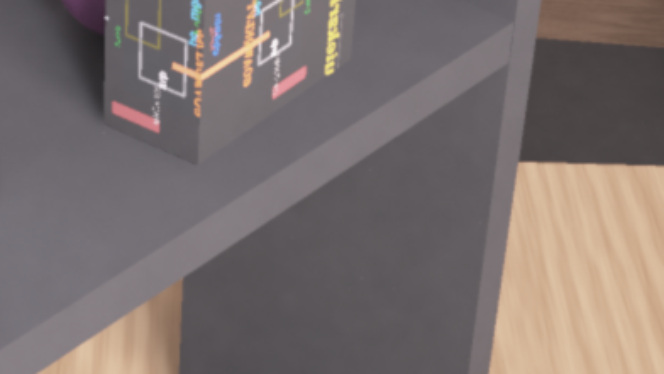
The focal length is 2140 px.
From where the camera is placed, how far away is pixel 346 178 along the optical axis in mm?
890

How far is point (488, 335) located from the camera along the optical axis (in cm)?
89.5

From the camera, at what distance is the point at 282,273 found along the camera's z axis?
93.9cm

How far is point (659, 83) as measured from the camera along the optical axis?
2.916 meters

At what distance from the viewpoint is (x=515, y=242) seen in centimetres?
116.3
